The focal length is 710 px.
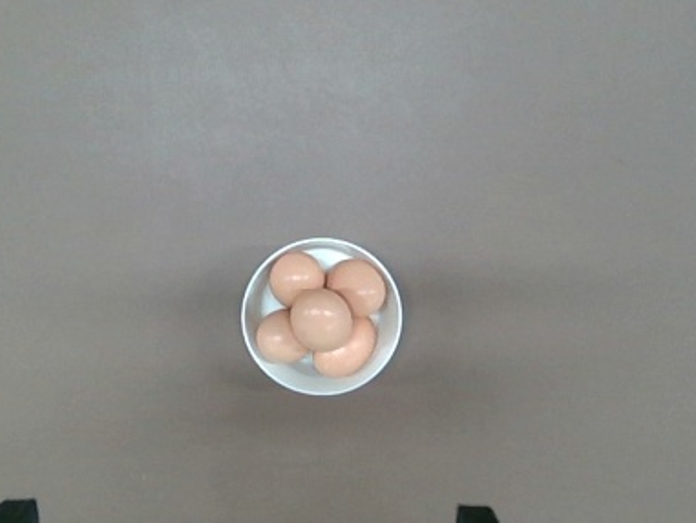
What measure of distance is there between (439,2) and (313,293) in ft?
0.803

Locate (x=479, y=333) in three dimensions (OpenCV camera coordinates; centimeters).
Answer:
(10.7, 5.9, 58.7)

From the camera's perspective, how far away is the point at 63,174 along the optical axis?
1.802ft

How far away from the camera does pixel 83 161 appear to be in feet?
1.801

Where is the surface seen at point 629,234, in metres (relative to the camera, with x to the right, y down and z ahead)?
(0.226, -0.021, 0.583)

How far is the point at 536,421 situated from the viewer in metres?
0.600

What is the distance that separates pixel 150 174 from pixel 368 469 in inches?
11.90

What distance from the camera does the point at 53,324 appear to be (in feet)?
1.853

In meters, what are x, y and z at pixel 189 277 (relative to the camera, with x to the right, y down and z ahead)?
(-0.129, 0.013, 0.567)

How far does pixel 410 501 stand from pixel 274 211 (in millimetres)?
271

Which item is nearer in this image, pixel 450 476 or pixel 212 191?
pixel 212 191

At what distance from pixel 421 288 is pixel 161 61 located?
0.273 meters

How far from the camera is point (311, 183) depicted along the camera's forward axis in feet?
1.847

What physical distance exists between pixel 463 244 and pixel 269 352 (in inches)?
7.06

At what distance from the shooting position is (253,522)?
598 millimetres

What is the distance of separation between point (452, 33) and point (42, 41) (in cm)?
31.9

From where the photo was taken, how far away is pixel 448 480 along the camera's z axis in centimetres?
60.2

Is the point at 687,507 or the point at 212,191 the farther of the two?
the point at 687,507

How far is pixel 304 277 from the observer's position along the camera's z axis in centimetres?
51.8

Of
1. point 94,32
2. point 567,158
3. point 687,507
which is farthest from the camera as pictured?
point 687,507

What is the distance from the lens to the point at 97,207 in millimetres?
555

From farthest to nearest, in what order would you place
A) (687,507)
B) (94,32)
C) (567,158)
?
(687,507), (567,158), (94,32)

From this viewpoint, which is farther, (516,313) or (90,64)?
(516,313)
